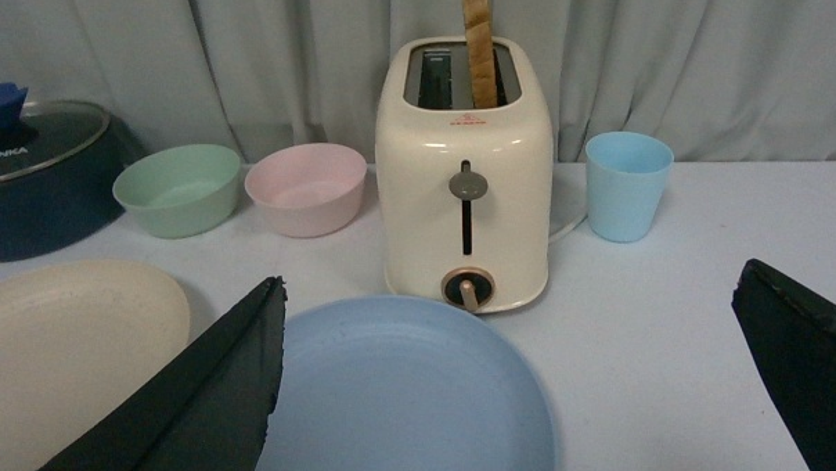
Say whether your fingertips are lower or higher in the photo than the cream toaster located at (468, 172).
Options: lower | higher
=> lower
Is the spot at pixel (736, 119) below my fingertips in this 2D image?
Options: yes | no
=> no
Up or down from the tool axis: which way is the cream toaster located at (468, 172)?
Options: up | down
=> down
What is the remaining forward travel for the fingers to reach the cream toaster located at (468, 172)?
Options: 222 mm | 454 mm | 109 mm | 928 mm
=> 222 mm
